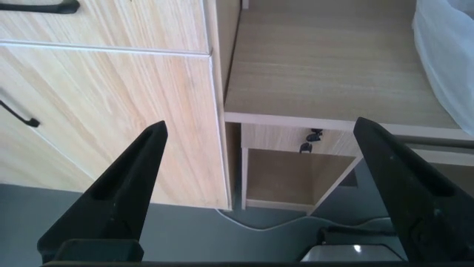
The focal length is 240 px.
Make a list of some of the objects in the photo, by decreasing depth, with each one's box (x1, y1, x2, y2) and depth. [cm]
- wooden drawer unit: [242, 148, 360, 212]; 98.1 cm
- light wood cabinet: [0, 108, 93, 191]; 78.8 cm
- wooden drawer unit: [241, 124, 360, 156]; 50.4 cm
- light wood cabinet: [224, 0, 474, 214]; 47.8 cm
- light wood cabinet: [0, 46, 227, 208]; 46.2 cm
- white plastic bag: [413, 0, 474, 136]; 41.0 cm
- wooden drawer unit: [0, 0, 210, 53]; 30.4 cm

